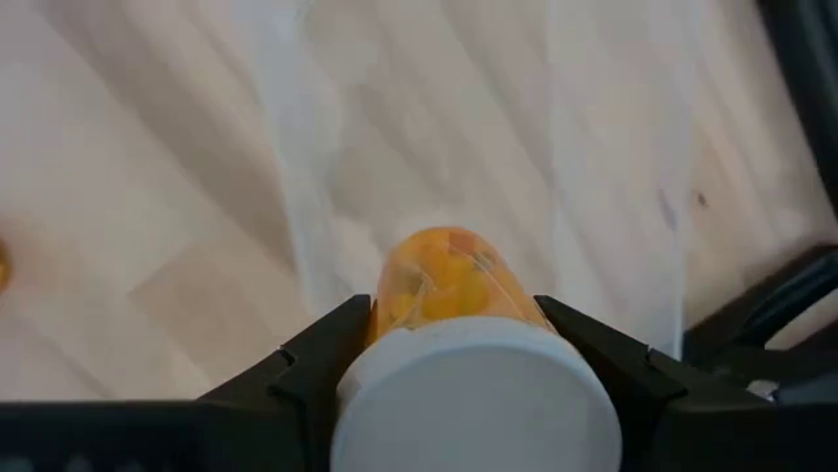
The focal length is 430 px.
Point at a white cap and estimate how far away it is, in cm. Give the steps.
Pixel: (473, 395)
Edges: (338, 393), (605, 393)
Size in pixels = 605 − 338 = 267 px
Actual size ≈ 4.3 cm
Depth = focal length × actual size ÷ size in pixels = 430 × 4.3 ÷ 267 = 6.9 cm
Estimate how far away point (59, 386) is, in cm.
22.4
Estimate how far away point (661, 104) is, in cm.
22.4
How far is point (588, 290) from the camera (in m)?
0.247
